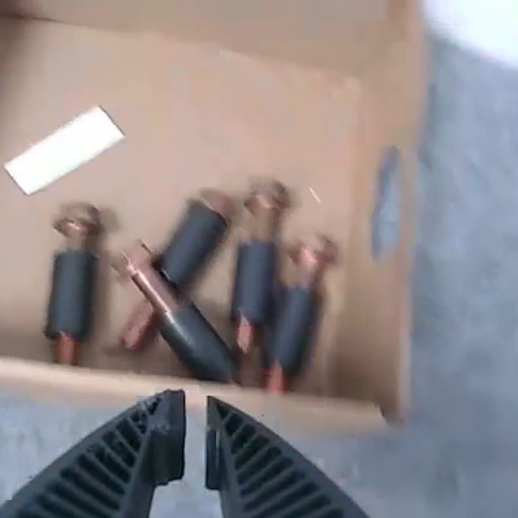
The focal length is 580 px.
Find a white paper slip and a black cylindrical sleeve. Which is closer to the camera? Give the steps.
White paper slip: at (65, 149), depth ≈ 26.7 cm
Black cylindrical sleeve: at (255, 276), depth ≈ 24.0 cm
Comparison: 24.0 < 26.7
Closer to the camera: black cylindrical sleeve
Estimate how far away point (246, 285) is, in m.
0.240
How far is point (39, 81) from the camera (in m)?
0.277
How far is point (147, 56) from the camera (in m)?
0.287
